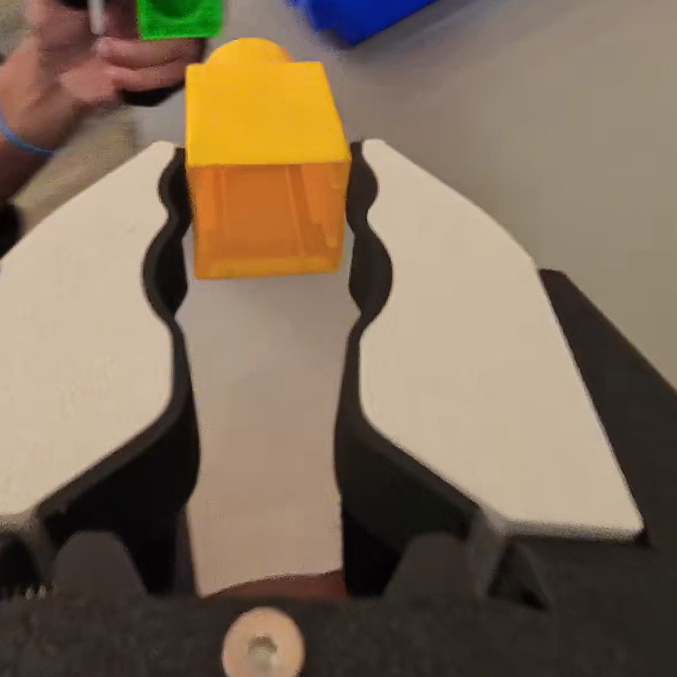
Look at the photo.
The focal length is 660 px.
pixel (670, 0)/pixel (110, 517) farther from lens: Pixel (670, 0).
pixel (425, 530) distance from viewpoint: 76 mm.
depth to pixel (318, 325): 326 mm.
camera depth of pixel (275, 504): 285 mm.
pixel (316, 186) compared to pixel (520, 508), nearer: Pixel (520, 508).
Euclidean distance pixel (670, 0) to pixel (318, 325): 278 mm.
